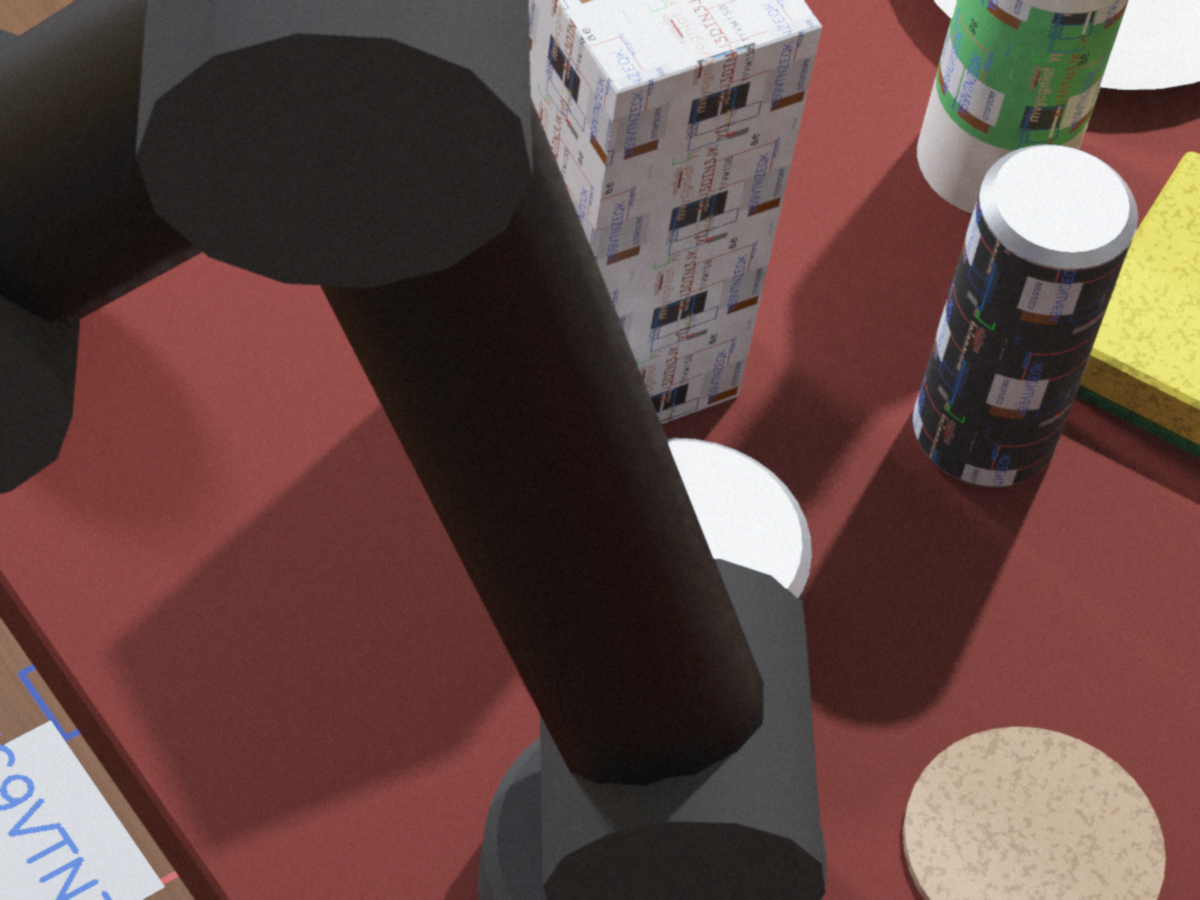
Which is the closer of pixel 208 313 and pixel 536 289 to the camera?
pixel 536 289

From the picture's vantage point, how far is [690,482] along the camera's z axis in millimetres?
1127

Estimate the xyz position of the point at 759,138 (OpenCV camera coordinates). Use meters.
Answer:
(0.052, -0.101, 1.067)

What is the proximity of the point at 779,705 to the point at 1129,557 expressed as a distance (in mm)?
242

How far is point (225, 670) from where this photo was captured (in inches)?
43.56

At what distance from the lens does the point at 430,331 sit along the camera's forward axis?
30.27 inches

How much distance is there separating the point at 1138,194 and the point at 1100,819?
282 mm

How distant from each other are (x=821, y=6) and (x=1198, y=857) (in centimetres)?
39.3

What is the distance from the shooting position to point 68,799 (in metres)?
1.844

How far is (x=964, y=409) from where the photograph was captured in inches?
45.20

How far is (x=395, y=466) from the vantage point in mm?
1162

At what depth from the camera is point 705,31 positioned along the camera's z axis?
1.027 meters

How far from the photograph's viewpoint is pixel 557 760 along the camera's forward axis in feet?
3.200

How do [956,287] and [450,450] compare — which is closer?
[450,450]

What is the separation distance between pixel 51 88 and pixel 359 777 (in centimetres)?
40.2

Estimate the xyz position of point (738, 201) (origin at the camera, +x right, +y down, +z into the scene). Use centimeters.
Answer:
(4.6, -8.2, 109.1)

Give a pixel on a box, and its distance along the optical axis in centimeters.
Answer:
[677, 166], 105.7 centimeters

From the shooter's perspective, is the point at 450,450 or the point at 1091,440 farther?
the point at 1091,440
